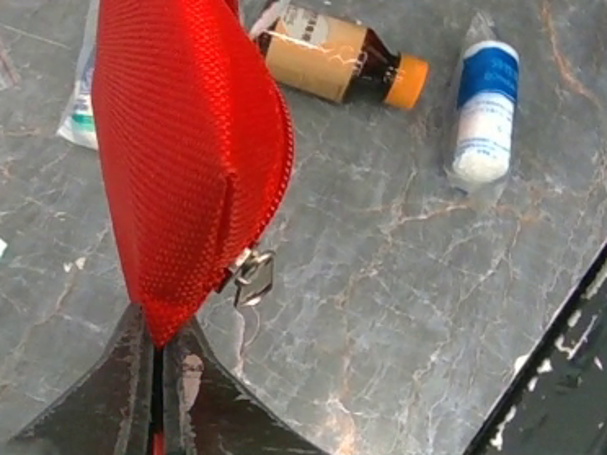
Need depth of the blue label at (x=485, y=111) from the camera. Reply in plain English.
Measured from the camera, the blue label at (x=485, y=111) is 42 centimetres away.

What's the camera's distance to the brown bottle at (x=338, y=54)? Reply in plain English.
By my estimate, the brown bottle at (x=338, y=54) is 40 centimetres from the camera.

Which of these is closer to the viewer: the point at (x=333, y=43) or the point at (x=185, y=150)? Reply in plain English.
Comparing the point at (x=333, y=43) and the point at (x=185, y=150), the smaller distance from the camera belongs to the point at (x=185, y=150).

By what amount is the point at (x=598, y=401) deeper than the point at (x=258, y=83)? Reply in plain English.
Measured from the camera, the point at (x=598, y=401) sits behind the point at (x=258, y=83) by 28 centimetres.

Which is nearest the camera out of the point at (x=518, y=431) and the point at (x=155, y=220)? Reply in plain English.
From the camera's viewpoint, the closer of the point at (x=518, y=431) and the point at (x=155, y=220) is the point at (x=155, y=220).

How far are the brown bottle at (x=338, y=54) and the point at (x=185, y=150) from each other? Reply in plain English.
Measured in 3D, the distance from the brown bottle at (x=338, y=54) to the point at (x=185, y=150) is 31 centimetres.

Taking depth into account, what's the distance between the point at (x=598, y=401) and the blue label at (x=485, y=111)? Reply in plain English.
The point at (x=598, y=401) and the blue label at (x=485, y=111) are 16 centimetres apart.

